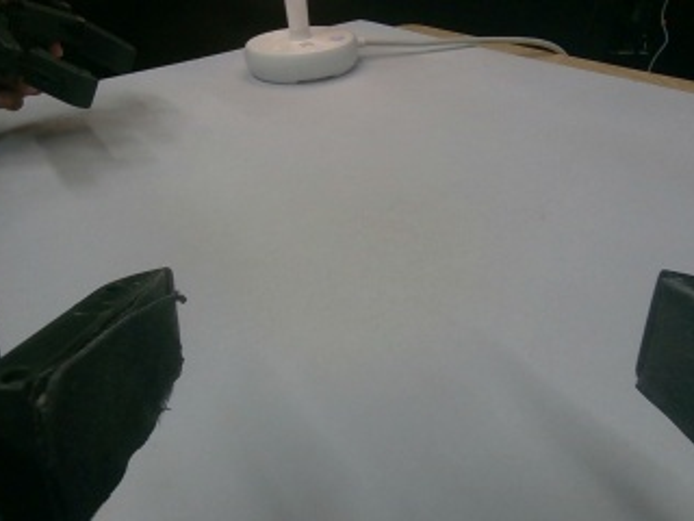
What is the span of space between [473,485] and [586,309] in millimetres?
97

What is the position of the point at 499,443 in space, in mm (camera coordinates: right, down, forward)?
(51, 61, 155)

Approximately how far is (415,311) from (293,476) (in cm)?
8.6

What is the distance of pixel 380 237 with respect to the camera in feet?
0.828

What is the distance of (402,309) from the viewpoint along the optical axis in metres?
0.209

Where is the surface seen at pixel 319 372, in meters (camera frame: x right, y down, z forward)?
(-0.010, 0.044, 0.185)

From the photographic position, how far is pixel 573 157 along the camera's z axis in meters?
0.308

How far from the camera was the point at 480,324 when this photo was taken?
0.647 feet

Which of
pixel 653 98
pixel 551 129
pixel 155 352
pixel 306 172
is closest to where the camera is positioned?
pixel 155 352

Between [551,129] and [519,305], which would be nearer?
[519,305]

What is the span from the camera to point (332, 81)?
0.464m

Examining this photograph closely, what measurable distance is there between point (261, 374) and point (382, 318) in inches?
2.21

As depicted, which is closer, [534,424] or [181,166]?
[534,424]

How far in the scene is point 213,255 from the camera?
0.824 ft

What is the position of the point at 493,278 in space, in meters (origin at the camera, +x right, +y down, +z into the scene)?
(0.069, 0.009, 0.220)

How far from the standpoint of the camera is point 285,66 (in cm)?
44.8

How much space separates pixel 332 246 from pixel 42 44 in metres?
0.289

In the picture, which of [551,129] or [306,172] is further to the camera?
[551,129]

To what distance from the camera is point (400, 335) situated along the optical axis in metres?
0.197

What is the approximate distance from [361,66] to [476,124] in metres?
0.191

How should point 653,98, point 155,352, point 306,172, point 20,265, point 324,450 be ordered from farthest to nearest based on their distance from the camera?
point 653,98 > point 306,172 > point 20,265 > point 324,450 > point 155,352

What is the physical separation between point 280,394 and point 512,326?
0.098m

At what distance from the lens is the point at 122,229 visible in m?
0.279
